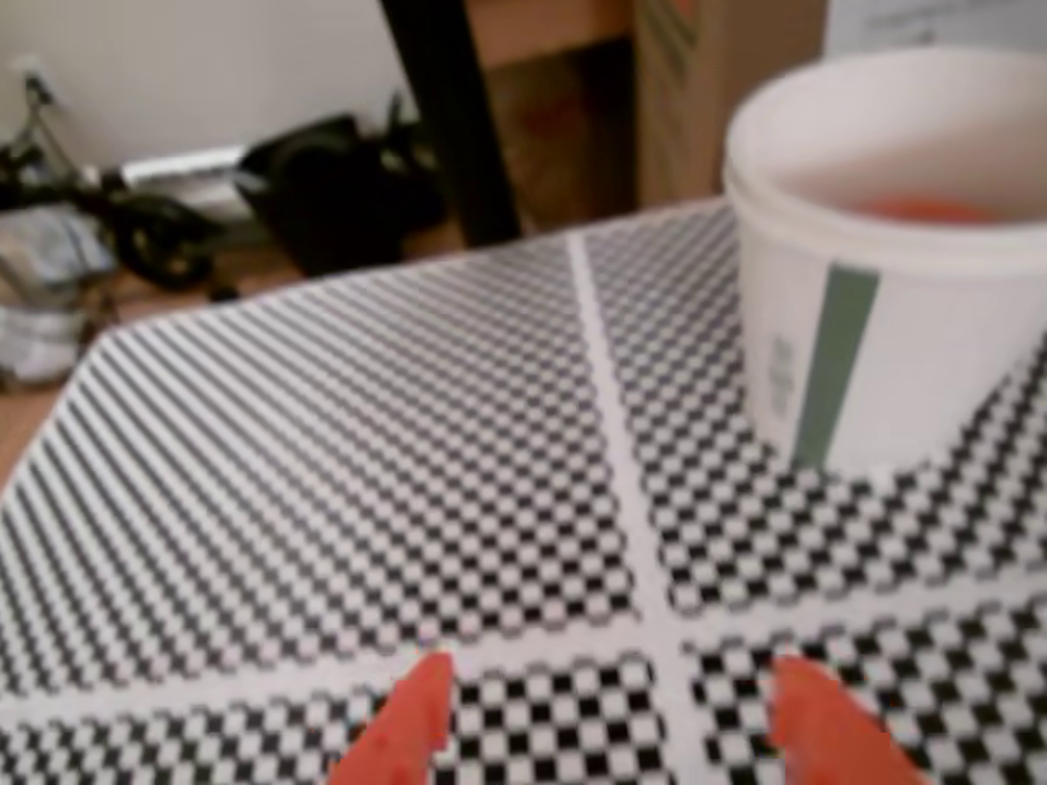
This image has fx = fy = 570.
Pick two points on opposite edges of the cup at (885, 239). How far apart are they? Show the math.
Actual size ≈ 11.7 cm
Edges: (885, 53), (885, 470)
Apparent size = 470 - 53 = 417 px
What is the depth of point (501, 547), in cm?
19.1
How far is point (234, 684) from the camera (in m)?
0.17
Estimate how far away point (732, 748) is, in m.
0.14
